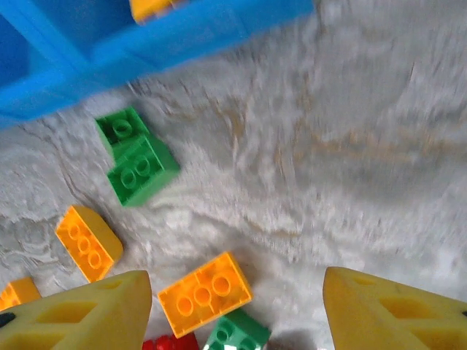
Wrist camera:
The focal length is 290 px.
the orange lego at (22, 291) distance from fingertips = 28.3 cm
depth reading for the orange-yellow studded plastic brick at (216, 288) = 17.9 cm
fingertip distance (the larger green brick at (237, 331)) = 10.1 cm
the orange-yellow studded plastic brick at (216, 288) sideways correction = left: 1.2 cm
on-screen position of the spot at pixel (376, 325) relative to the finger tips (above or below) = below
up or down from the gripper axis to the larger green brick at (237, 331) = down
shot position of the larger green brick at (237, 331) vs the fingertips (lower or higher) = lower
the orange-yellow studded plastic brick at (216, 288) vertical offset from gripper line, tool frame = down: 6.9 cm
